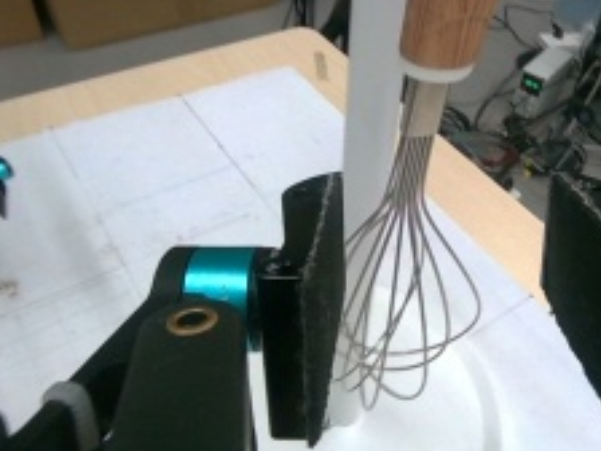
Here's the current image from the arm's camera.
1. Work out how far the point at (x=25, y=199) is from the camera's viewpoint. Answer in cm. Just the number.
52.9
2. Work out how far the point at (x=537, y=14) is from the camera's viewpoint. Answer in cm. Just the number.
231.0
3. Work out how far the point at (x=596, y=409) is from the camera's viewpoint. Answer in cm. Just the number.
38.8
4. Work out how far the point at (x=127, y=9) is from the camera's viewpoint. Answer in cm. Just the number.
185.3
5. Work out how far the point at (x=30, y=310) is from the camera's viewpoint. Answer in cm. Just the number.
45.0
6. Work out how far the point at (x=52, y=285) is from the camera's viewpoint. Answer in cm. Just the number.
46.5
